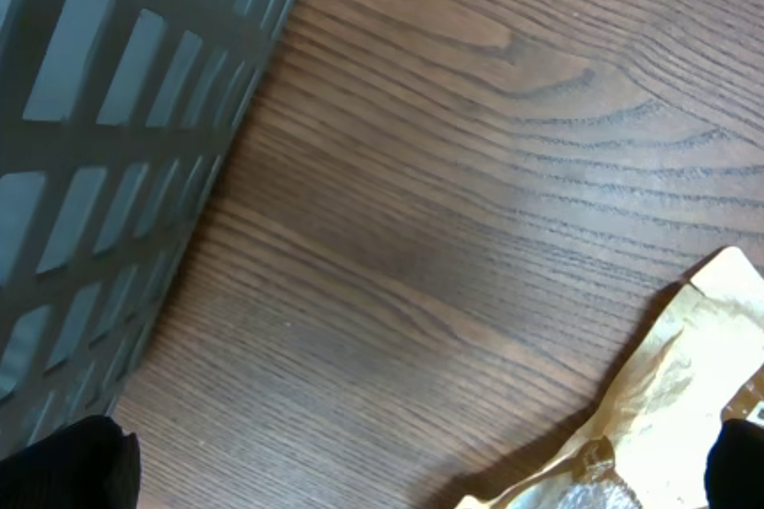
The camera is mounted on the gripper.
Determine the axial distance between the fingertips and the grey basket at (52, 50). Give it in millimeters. 29mm
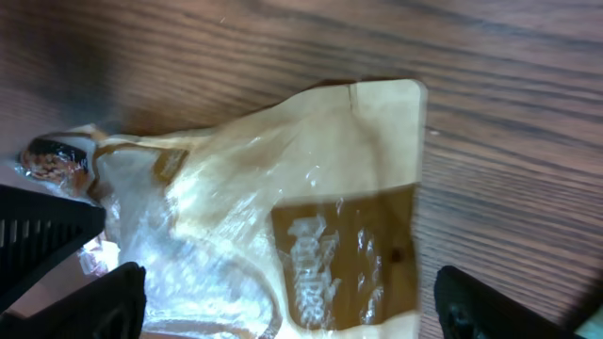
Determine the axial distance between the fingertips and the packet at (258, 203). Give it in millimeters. 62mm
